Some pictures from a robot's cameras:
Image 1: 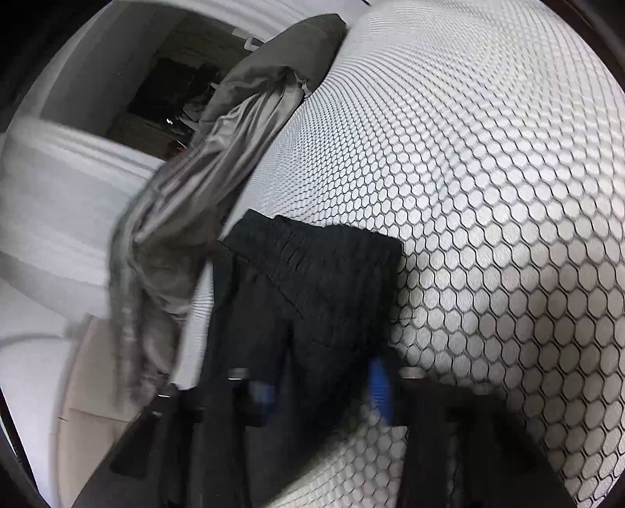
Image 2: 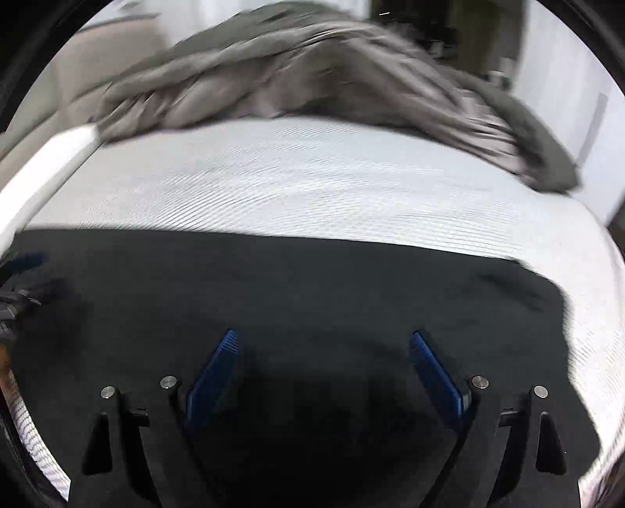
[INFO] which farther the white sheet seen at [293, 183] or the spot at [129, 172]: the spot at [129, 172]
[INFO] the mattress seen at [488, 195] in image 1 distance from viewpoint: 108 mm
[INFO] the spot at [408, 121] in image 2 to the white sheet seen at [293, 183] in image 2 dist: 378 mm
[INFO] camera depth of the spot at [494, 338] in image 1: 88 mm
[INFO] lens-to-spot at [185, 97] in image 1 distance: 2639 mm
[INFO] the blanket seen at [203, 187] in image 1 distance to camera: 541 mm
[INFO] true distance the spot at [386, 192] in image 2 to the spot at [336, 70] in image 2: 363 mm
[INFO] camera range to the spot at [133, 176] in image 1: 1304 mm
